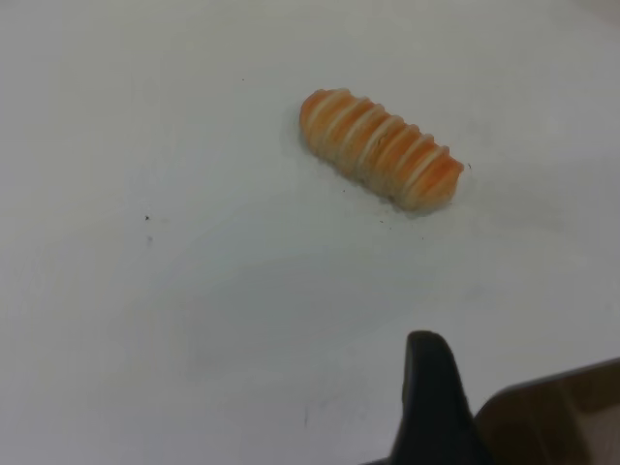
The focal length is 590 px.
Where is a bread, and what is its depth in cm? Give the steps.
Location: (382, 152)
Opposite edges: (302, 106), (453, 191)
Size in the image = √((453 - 302)² + (191 - 106)²) = 173 px
Actual size ≈ 14.4 cm
Distance from the camera = focal length × actual size / size in the image = 590 × 14.4 / 173 = 49.1 cm
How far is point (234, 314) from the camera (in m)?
0.451
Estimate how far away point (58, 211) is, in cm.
49.9
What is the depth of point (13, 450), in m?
0.414
